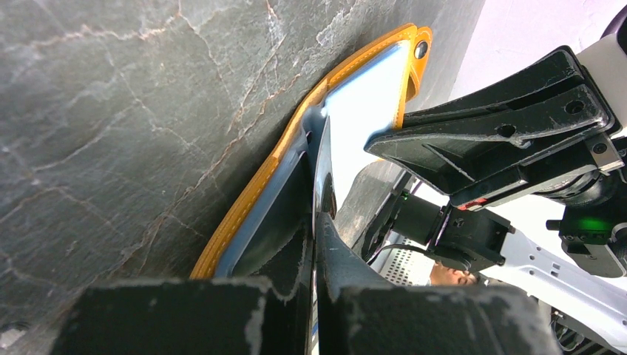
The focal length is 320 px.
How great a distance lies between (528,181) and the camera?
0.196 metres

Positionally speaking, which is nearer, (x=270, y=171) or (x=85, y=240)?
(x=85, y=240)

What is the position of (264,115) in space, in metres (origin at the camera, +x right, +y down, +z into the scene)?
(-0.018, -0.022, 0.109)

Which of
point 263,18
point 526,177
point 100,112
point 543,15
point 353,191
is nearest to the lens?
point 100,112

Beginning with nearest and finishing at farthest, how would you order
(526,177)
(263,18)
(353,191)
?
(263,18)
(526,177)
(353,191)

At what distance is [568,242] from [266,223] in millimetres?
276

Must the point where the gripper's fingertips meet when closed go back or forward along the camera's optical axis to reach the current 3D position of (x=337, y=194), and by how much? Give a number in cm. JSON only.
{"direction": "forward", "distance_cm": 4.0}

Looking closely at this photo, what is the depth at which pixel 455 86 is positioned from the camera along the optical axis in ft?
2.085

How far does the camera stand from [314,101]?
0.132 meters

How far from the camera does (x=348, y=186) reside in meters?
0.206

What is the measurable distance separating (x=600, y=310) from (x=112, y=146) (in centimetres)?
51.3

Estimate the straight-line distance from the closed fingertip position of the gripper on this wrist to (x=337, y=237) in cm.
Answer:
4.3

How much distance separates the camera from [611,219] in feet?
0.782

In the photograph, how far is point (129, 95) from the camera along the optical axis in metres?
0.065

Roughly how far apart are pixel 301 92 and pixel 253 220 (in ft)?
0.171

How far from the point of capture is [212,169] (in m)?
0.097

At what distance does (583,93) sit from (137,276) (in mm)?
213

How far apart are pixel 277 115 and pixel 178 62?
0.155 ft

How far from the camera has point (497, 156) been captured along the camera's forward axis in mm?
202

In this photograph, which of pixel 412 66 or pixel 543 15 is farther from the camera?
pixel 543 15

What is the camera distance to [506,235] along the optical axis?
406 mm

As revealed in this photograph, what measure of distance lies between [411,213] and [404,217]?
0.036 ft

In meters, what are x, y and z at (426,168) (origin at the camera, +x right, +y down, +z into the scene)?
(0.076, -0.007, 0.224)

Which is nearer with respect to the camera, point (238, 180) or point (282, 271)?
point (282, 271)

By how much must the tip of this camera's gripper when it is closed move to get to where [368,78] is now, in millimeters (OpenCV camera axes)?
(26, -66, 2)

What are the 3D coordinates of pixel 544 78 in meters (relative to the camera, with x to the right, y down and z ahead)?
(0.128, -0.056, 0.179)

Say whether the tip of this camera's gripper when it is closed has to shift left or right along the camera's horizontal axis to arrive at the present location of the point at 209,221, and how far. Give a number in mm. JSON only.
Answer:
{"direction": "left", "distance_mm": 34}
